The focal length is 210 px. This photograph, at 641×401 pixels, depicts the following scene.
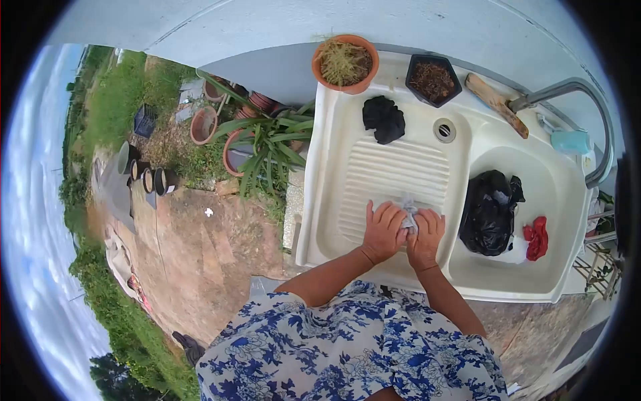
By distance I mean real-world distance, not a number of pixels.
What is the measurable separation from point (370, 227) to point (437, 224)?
6.23 inches

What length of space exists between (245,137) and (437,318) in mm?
1165

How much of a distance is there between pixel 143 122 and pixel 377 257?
3.422 metres

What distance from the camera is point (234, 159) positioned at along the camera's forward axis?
4.595 ft

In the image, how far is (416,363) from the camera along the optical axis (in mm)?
167

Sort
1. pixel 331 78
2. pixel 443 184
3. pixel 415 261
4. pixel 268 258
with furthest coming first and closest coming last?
pixel 268 258 → pixel 443 184 → pixel 415 261 → pixel 331 78

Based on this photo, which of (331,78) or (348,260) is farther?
(348,260)

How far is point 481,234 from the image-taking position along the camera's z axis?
464 mm

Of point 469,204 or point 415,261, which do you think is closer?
point 415,261

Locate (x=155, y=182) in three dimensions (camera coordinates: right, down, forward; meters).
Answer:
(-1.765, -0.251, 1.747)

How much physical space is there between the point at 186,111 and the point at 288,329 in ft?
8.003

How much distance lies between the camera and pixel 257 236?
1660mm

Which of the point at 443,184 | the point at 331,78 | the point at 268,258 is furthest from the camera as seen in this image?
the point at 268,258

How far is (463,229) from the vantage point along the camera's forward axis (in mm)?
497

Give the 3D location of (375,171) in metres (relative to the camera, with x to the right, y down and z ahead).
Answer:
(0.151, -0.087, 0.510)

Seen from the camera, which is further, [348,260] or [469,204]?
[469,204]

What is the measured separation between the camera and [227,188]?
163.2 cm

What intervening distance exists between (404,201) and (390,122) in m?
0.201

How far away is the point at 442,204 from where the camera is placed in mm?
468

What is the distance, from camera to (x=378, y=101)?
0.465 m

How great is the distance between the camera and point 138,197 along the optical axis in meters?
2.470

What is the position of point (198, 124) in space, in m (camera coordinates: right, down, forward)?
(-1.131, -0.779, 1.644)

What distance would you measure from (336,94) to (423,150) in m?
0.261
